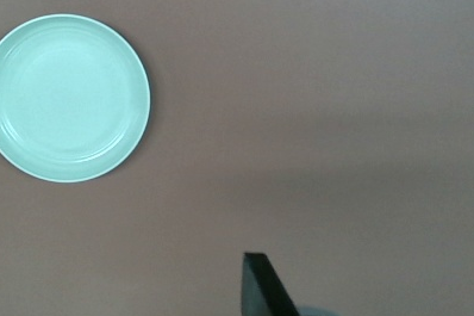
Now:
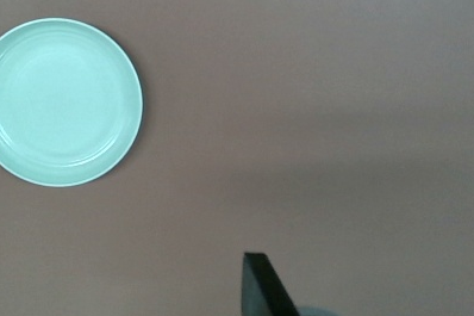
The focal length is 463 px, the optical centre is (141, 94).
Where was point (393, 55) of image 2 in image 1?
[400, 57]
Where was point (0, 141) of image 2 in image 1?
[7, 136]
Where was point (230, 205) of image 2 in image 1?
[235, 204]
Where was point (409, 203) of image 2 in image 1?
[412, 204]
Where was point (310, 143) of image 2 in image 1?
[315, 143]
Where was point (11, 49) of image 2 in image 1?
[20, 44]
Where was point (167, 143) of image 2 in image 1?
[173, 141]
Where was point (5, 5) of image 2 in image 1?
[14, 0]
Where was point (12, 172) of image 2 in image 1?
[19, 167]
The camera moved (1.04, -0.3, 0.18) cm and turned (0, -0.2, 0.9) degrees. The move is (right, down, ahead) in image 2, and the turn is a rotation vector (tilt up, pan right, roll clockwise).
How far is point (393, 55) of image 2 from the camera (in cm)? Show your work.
In image 1: (400, 57)
Lens distortion: small
With the camera's turn undone = (400, 57) rotated by (0, 0.2, -0.9) degrees = (402, 53)
Disparity in x = 402 - 393 = 9 px, too small to triangulate
Estimated depth: about 55.2 cm
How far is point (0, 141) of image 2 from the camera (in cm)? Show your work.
In image 1: (7, 136)
Lens distortion: small
With the camera's turn undone = (7, 136) rotated by (0, 0.2, -0.9) degrees = (9, 138)
Disparity in x = 9 - 0 = 9 px, too small to triangulate
Estimated depth: about 55.5 cm
